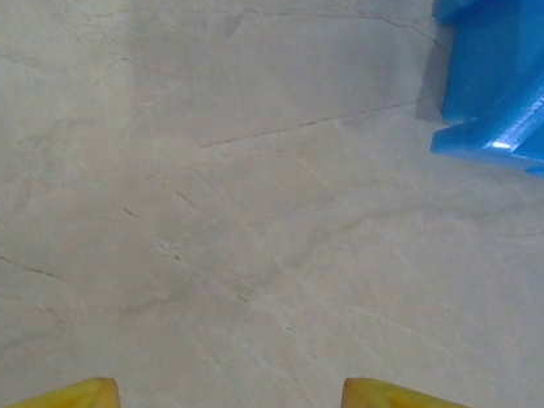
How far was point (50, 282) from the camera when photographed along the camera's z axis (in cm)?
20.1

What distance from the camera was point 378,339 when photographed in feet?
0.743

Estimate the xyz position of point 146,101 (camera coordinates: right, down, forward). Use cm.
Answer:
(-5.1, -4.2, 20.7)

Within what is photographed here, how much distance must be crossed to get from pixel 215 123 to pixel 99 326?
97mm

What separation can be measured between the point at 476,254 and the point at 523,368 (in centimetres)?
5.7

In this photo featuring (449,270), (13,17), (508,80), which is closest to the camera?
(508,80)

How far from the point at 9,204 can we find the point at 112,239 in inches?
1.72

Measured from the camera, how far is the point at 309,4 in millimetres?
218

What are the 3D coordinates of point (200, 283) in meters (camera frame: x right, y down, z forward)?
(-0.030, 0.033, 0.212)

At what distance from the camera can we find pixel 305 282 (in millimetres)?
220

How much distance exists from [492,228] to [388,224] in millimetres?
48

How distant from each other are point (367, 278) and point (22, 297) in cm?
14.5

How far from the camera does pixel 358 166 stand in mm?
223

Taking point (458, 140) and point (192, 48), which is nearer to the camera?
point (458, 140)

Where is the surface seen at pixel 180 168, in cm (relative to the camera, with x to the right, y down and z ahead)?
(-3.8, -1.5, 21.0)

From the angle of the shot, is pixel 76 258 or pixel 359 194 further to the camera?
pixel 359 194

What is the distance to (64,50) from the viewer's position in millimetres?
200

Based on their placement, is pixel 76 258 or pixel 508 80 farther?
pixel 76 258

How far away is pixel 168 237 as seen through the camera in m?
0.210

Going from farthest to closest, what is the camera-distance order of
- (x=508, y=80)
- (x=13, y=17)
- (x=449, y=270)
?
(x=449, y=270) > (x=13, y=17) > (x=508, y=80)

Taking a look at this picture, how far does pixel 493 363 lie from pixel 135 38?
0.210m

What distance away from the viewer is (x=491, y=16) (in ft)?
0.641

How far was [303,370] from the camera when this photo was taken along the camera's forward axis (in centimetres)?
22.1
